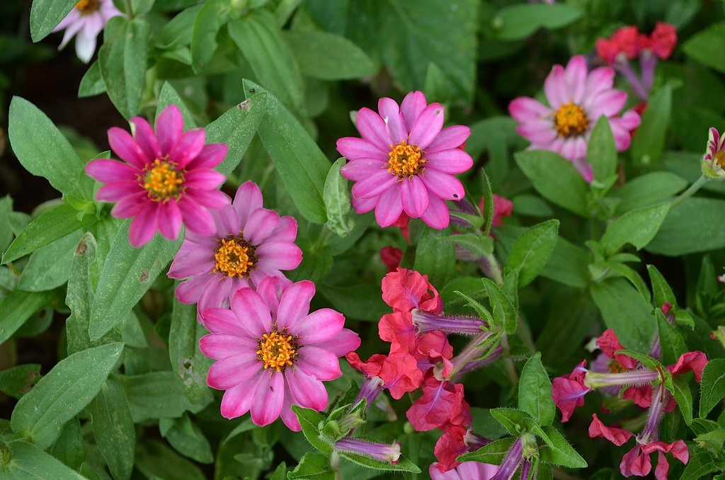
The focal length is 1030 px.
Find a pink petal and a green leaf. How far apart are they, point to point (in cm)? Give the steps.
Pink petal: at (295, 304), depth ≈ 35.9 cm
Green leaf: at (294, 156), depth ≈ 37.8 cm
Difference across the image ≈ 5.3 cm
Depth difference = 37.8 - 35.9 = 1.9 cm
Total distance = sqrt(difference across the image^2 + depth difference^2) = sqrt(5.3^2 + 1.9^2) = 5.6 cm
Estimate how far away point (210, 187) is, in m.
0.32
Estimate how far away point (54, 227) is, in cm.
37.6
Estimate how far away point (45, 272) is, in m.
0.39
